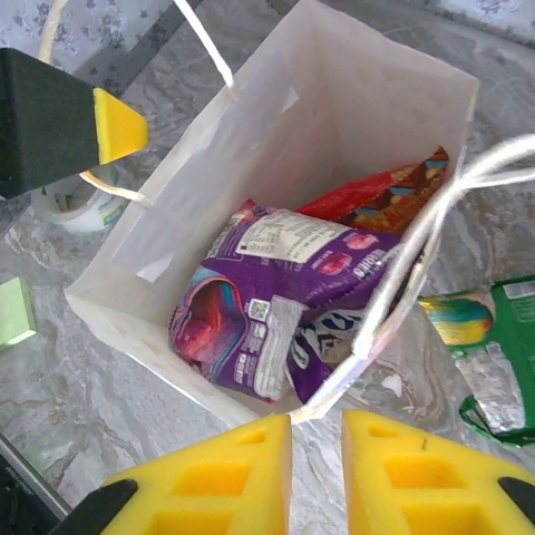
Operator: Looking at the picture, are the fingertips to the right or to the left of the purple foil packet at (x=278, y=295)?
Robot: Right
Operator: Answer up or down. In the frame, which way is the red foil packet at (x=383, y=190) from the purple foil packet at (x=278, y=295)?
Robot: Up
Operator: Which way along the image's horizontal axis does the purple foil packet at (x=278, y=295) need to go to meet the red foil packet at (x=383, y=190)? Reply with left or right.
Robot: Right
